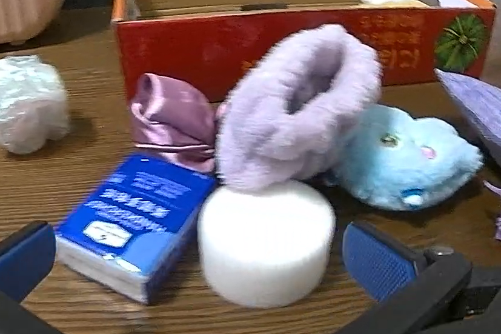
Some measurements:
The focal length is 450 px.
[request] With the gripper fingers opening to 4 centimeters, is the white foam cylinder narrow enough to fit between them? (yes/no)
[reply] no
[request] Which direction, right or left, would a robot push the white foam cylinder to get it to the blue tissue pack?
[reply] left
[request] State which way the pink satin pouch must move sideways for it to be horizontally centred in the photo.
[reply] right
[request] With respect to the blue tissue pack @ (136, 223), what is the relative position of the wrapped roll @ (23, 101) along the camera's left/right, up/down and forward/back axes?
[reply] left 8.4 centimeters, up 5.8 centimeters, forward 7.4 centimeters
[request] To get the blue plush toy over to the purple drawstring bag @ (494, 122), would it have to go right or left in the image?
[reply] right
